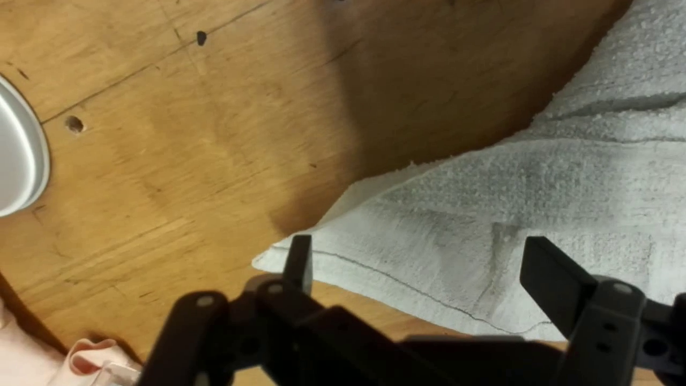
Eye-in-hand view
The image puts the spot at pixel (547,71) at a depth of 174mm.
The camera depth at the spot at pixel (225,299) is 109mm.
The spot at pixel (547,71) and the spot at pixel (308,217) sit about 135mm from each other.
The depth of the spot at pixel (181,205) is 224mm.
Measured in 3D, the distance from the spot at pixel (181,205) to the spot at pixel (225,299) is 132mm.
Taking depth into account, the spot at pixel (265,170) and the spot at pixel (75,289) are 164mm apart.
